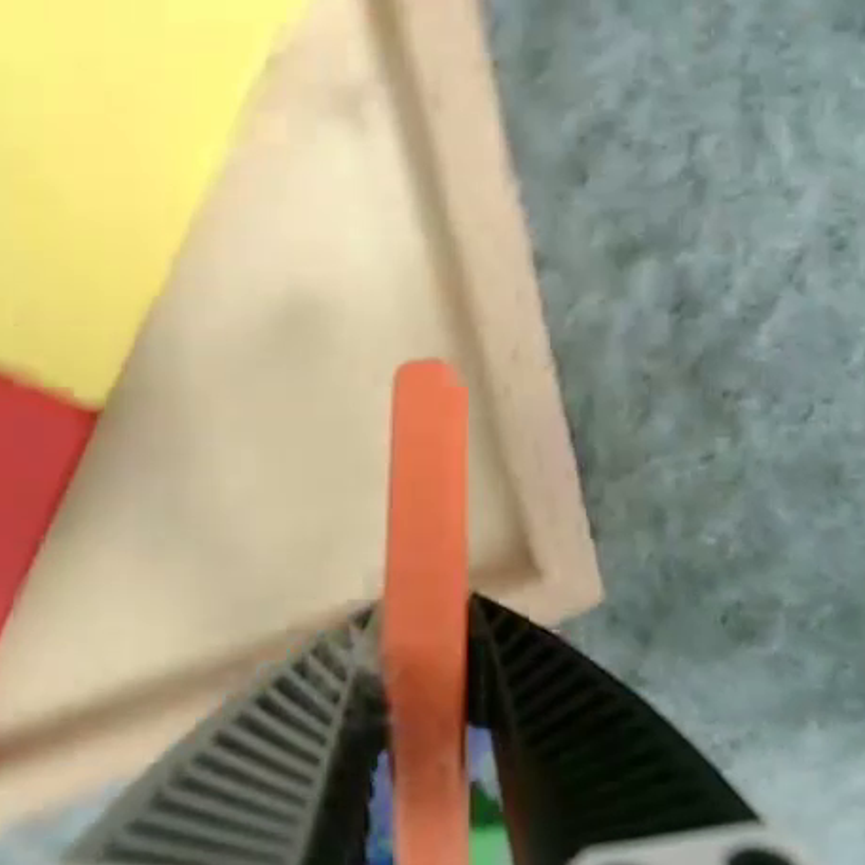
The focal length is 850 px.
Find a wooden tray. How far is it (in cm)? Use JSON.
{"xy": [357, 243], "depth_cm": 12.5}
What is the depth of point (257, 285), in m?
0.12
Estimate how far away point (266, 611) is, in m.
0.15
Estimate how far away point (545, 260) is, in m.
0.14
